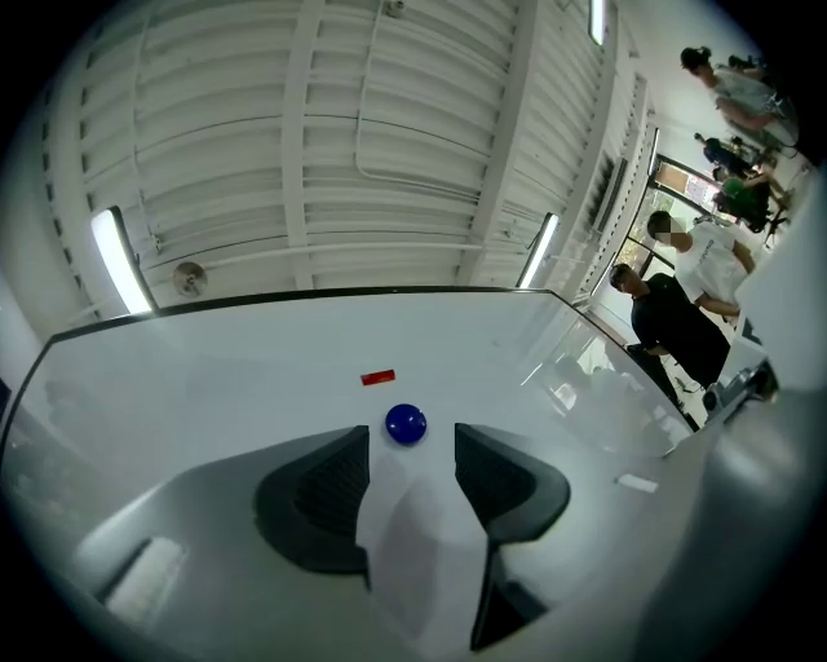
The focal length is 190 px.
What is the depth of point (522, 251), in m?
2.12
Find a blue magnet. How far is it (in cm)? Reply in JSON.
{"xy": [405, 424], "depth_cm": 11.8}
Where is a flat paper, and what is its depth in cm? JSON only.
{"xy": [377, 378], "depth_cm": 15.2}
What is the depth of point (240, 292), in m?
1.11
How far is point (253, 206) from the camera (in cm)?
84.7
